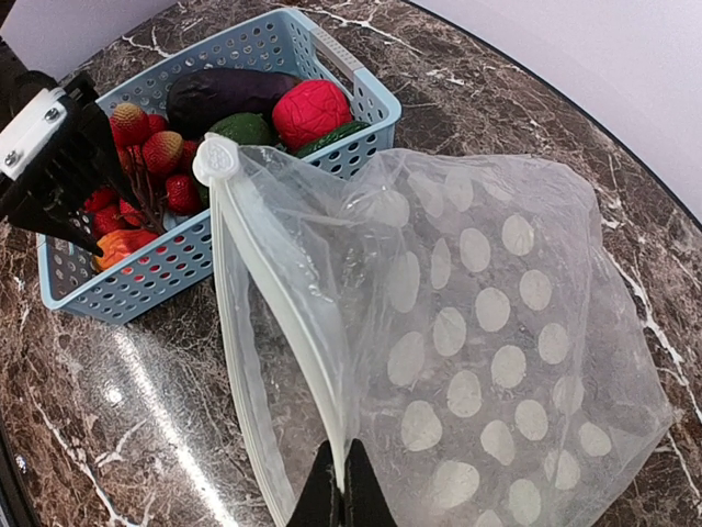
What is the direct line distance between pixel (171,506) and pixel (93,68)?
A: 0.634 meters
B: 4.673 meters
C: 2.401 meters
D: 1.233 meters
A
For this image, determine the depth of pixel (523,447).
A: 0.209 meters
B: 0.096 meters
A
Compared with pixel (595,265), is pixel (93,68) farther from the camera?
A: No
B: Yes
B
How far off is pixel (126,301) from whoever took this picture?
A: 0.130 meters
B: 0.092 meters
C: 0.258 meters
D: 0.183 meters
C
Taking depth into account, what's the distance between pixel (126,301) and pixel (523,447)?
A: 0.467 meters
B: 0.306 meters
B
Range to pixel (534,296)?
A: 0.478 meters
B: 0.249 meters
B
